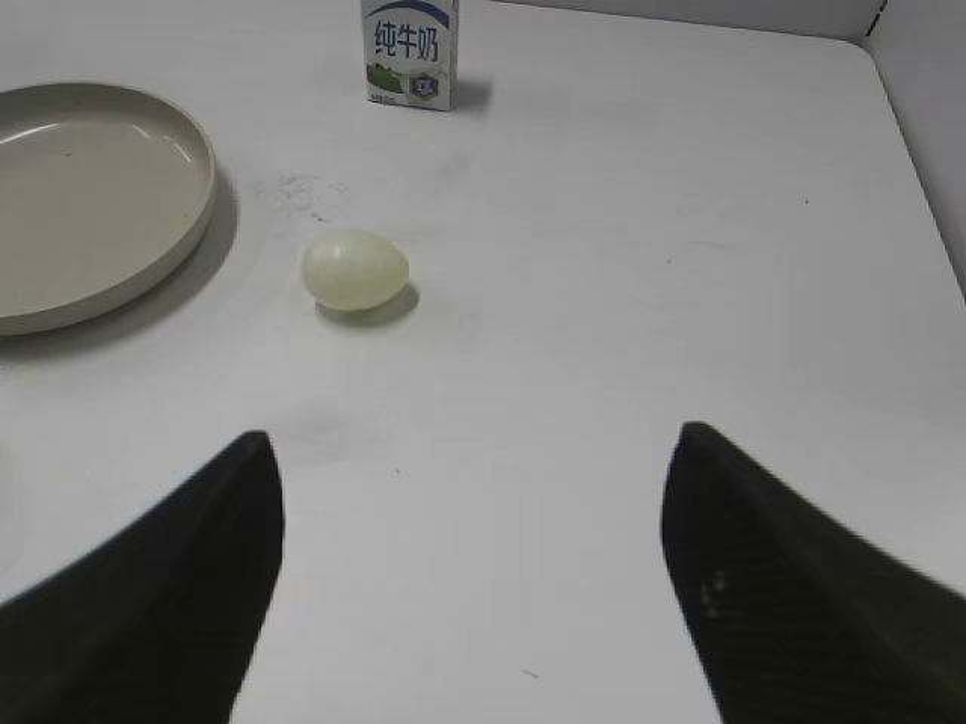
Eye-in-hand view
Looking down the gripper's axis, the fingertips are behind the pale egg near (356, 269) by 256 mm.
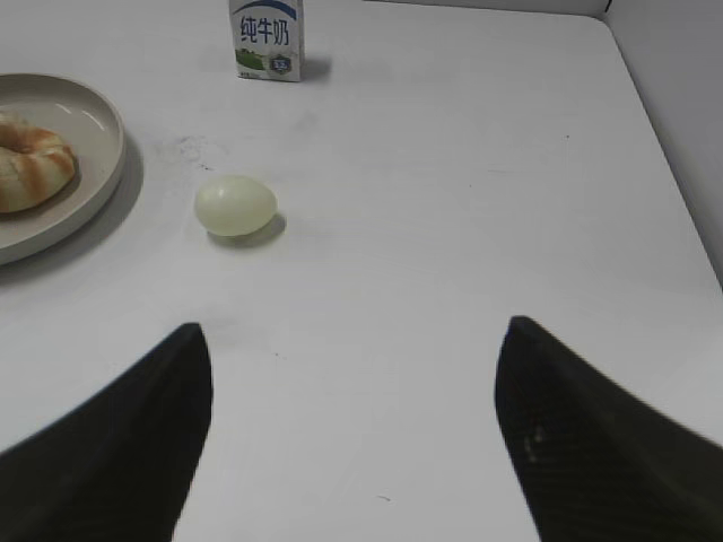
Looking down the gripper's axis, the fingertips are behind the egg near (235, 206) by 251 mm.
